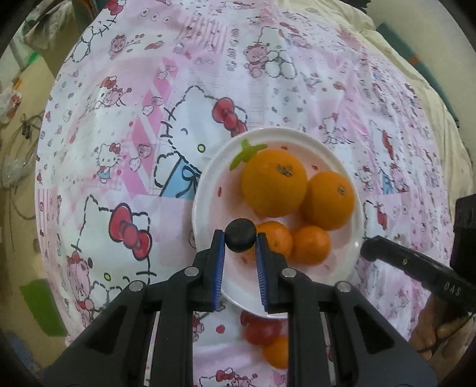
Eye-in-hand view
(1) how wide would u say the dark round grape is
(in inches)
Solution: Maybe 0.8 inches.
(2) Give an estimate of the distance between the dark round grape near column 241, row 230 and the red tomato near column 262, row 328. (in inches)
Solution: It's about 4.2 inches.
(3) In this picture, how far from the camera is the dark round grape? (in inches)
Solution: I'd estimate 4.6 inches.
